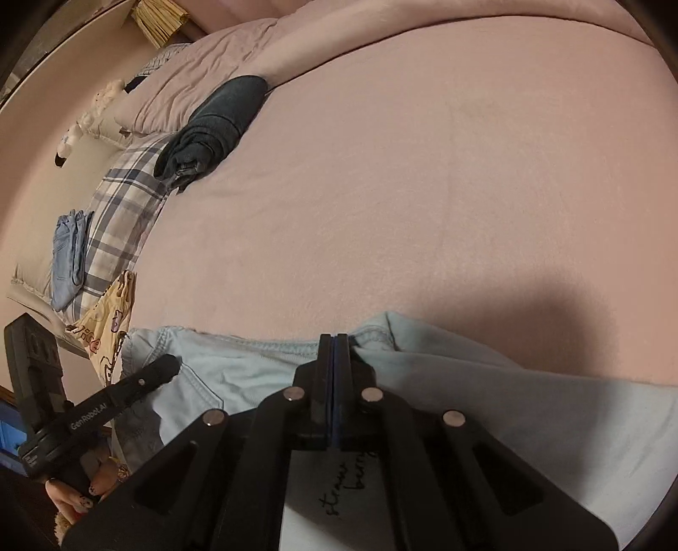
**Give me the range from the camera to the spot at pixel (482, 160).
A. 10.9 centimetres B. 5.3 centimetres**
A. 10.9 centimetres

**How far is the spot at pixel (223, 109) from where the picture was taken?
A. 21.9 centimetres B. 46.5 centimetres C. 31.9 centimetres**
C. 31.9 centimetres

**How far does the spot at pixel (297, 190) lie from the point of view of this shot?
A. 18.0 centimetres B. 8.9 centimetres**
A. 18.0 centimetres

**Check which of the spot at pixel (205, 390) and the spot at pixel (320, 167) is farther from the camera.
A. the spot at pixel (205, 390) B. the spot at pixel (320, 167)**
B. the spot at pixel (320, 167)

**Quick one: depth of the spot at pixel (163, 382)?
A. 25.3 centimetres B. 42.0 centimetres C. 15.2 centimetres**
C. 15.2 centimetres

